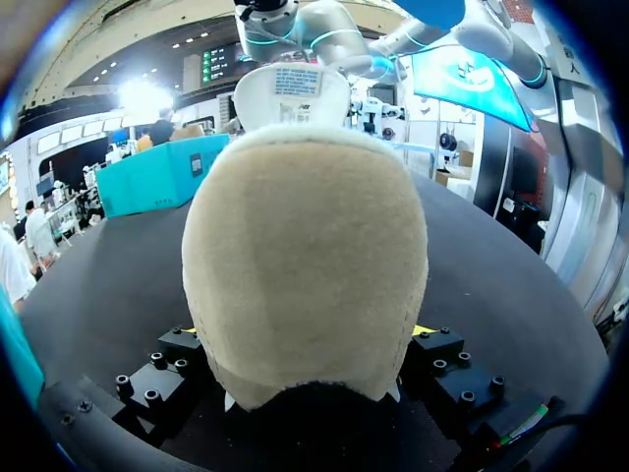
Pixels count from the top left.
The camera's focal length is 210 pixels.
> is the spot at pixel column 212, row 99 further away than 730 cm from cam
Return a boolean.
false
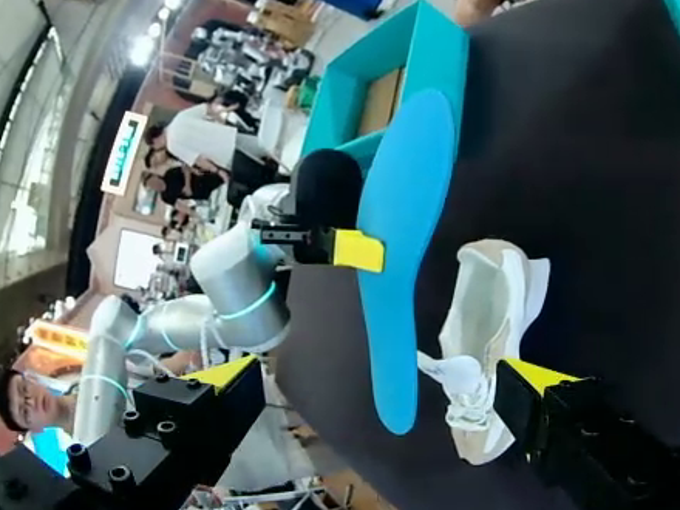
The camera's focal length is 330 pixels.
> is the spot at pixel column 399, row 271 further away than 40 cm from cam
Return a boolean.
false
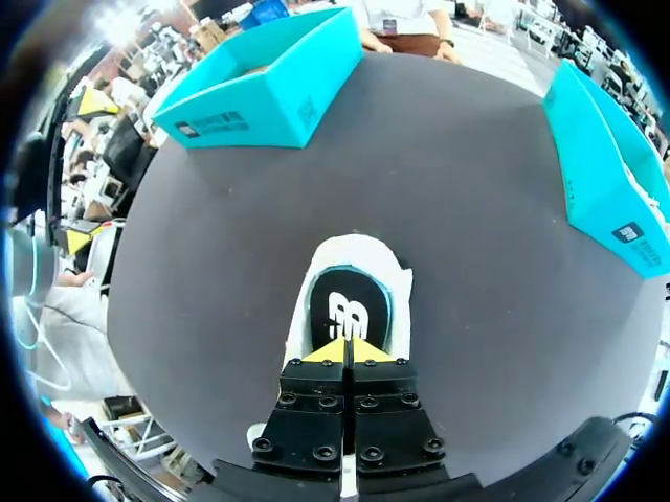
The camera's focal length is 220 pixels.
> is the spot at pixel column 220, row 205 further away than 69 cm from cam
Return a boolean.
false
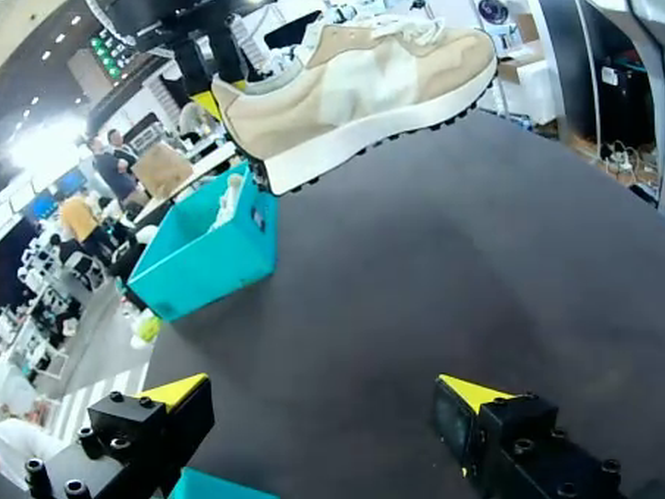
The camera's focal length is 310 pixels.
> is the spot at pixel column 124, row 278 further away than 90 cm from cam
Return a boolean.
true
